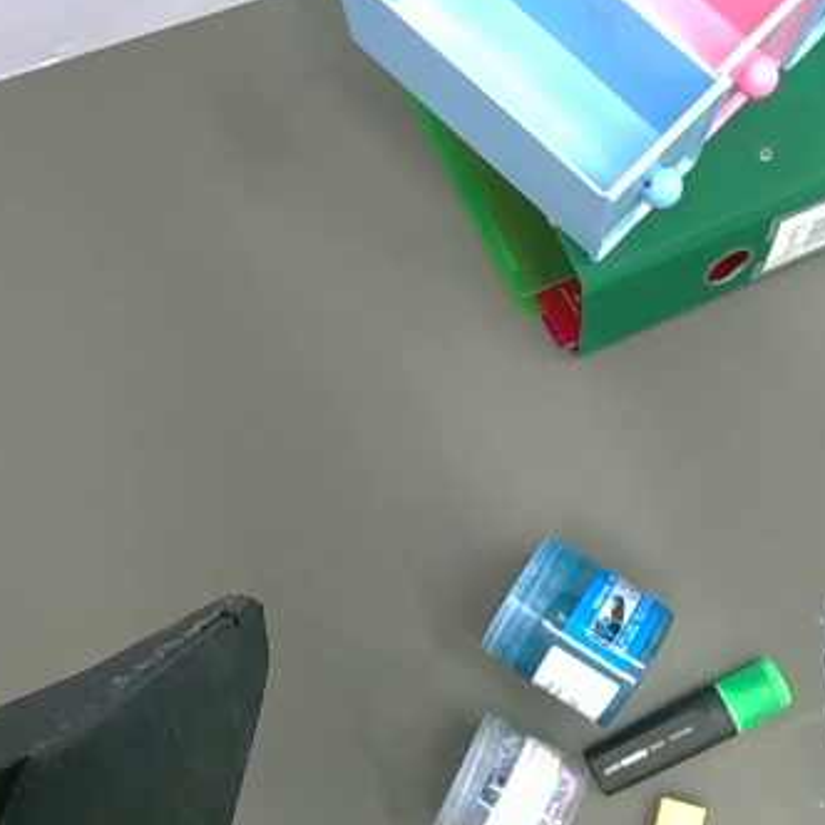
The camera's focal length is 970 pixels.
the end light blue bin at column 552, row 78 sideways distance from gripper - Right by 4 mm.
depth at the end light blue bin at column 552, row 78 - 465 mm.
